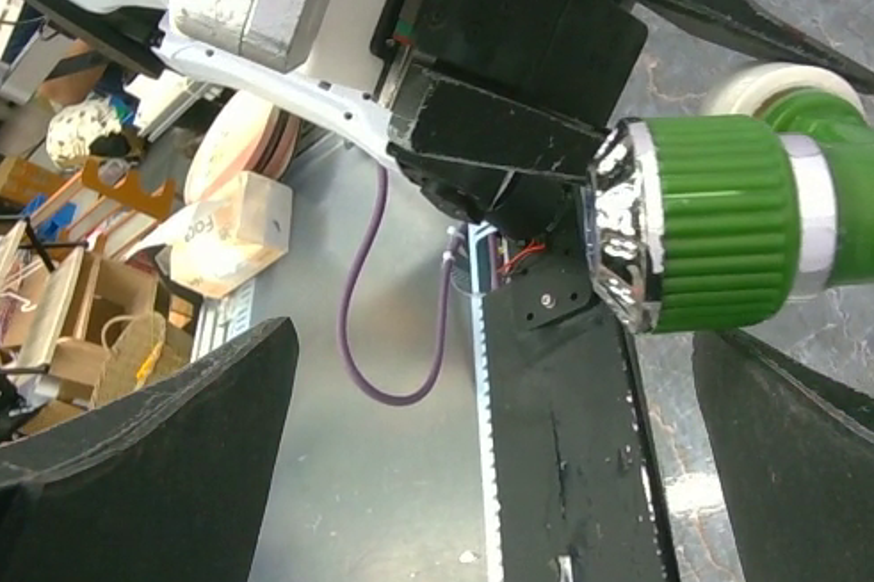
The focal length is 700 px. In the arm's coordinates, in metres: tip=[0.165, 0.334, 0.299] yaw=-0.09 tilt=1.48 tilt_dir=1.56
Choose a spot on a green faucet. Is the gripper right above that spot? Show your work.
Green faucet: at (723, 218)
Spot straight below the gripper: (858, 532)
Offset right in the picture ~ 0.058 m (measured parallel to the ground, though from here the point appears left of the landing spot)
Offset up in the picture ~ -0.005 m (measured parallel to the ground, though from here the point appears above the landing spot)
Picture right, in the arm's axes = (cos(yaw), sin(yaw)) = (cos(-0.09), sin(-0.09)) = (0.996, -0.090)
Picture up, in the arm's axes = (-sin(yaw), cos(yaw)) = (0.090, 0.996)
Move = offset right * picture right + offset up * picture up = 0.058 * (0.996, -0.090) + (-0.005) * (0.090, 0.996) = (0.057, -0.010) m
Target = tip + move = (0.165, 0.334) + (0.057, -0.010) = (0.222, 0.324) m
Length of the move = sqrt(0.057**2 + (-0.010)**2) = 0.058 m
Lined up (within 0.02 m)? 0.058 >= 0.02, so no
